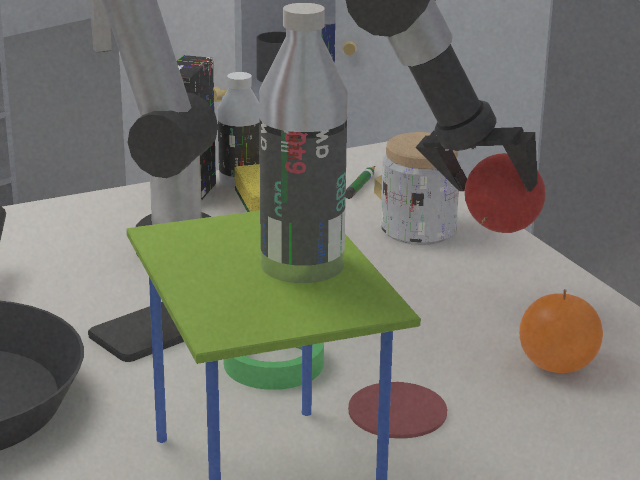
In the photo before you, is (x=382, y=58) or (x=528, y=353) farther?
(x=382, y=58)

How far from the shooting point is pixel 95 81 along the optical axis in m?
4.258

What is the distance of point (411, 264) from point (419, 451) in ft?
1.220

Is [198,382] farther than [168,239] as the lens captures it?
Yes

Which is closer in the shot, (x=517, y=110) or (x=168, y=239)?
(x=168, y=239)

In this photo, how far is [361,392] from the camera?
49.75 inches

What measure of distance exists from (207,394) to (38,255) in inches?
24.01

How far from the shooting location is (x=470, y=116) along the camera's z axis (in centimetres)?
131.5

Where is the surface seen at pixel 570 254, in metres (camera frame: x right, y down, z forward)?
(0.584, 0.034, 3.153)

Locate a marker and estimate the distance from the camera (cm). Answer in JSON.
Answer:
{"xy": [359, 182], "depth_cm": 170.6}

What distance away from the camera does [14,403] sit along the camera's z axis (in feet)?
4.067

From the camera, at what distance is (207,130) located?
1478 millimetres

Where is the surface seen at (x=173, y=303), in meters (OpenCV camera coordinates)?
(-0.109, 0.047, 1.004)

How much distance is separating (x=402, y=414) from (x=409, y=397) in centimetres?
3.0

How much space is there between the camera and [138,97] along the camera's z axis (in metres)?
1.448

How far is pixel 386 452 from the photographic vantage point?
1052 millimetres

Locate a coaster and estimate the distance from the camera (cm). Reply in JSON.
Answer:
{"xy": [406, 410], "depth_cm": 123.6}

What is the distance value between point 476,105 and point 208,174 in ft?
1.556

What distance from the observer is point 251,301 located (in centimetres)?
100.8
